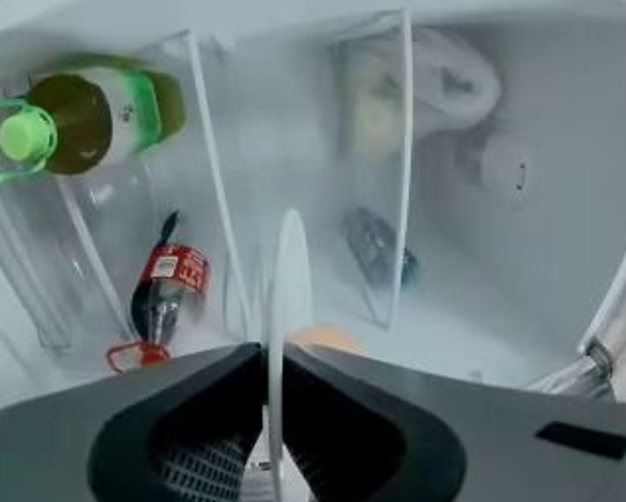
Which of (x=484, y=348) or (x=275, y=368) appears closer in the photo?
(x=275, y=368)

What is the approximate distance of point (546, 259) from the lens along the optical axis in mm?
370

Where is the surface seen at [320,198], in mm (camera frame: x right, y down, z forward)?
(17, -106, 600)

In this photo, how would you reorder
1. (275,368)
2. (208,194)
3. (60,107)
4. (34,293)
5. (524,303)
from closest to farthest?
1. (275,368)
2. (60,107)
3. (34,293)
4. (524,303)
5. (208,194)

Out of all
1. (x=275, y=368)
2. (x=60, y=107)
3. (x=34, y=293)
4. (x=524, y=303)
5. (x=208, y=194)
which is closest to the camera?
(x=275, y=368)

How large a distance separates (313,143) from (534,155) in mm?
361

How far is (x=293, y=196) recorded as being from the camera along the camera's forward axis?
0.592 metres

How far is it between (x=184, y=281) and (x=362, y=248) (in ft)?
1.001

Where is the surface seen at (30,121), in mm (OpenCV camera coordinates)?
(-193, -83, 138)

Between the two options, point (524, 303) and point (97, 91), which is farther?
point (524, 303)

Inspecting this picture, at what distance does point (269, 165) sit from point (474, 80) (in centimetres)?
37.5

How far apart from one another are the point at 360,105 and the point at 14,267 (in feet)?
1.799

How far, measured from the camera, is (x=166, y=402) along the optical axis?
0.220 ft

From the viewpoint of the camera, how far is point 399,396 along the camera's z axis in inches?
2.89

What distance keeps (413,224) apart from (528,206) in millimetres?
277

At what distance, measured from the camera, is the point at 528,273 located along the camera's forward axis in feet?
1.332

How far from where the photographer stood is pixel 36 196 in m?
0.266

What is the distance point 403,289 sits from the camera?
0.500 meters

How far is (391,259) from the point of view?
1.539ft

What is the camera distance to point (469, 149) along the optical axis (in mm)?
461

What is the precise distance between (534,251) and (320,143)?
39.4cm

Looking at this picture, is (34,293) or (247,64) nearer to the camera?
(34,293)

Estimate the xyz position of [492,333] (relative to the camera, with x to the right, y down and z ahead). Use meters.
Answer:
(0.265, 0.126, 0.419)
